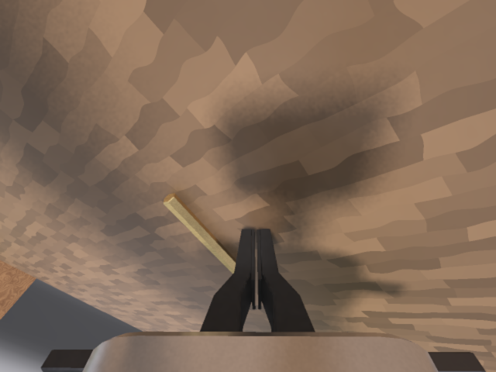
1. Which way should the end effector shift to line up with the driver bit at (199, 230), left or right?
left
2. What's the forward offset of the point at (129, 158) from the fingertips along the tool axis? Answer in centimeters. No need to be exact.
1 cm in the pointing direction.
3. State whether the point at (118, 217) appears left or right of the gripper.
Should be left.
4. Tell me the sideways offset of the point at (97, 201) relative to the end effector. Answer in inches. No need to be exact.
I'd say 4 in left.
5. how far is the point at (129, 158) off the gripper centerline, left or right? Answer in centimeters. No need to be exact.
Probably 6 cm left.
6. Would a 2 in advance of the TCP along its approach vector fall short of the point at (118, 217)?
no
